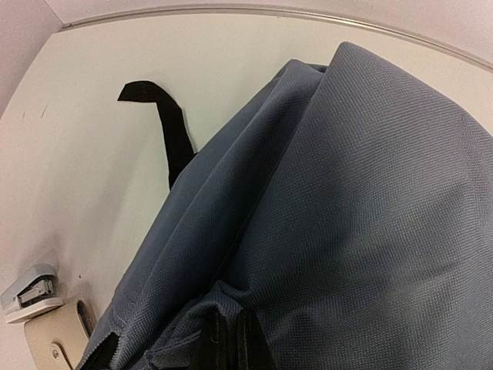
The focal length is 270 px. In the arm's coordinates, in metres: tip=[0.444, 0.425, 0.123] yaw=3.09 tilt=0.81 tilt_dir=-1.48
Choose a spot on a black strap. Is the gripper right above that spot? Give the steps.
Black strap: pixel (170, 131)
Going straight down, the gripper lands at: (253, 309)
Gap right in the picture: about -0.091 m
Gap up in the picture: about 0.158 m
Picture right, in the arm's axes = (cos(yaw), sin(yaw)) = (cos(3.09), sin(3.09)) = (-0.999, 0.052)
Picture up, in the arm's axes = (-sin(yaw), cos(yaw)) = (-0.052, -0.999)
Move = gap right * picture right + gap up * picture up = -0.091 * (-0.999, 0.052) + 0.158 * (-0.052, -0.999) = (0.083, -0.163) m
Goal = tip + move = (0.444, 0.425) + (0.083, -0.163) = (0.527, 0.262) m
Distance to move = sqrt(0.083^2 + (-0.163)^2) = 0.183 m
Lined up (within 0.02 m)? 0.183 >= 0.02, so no
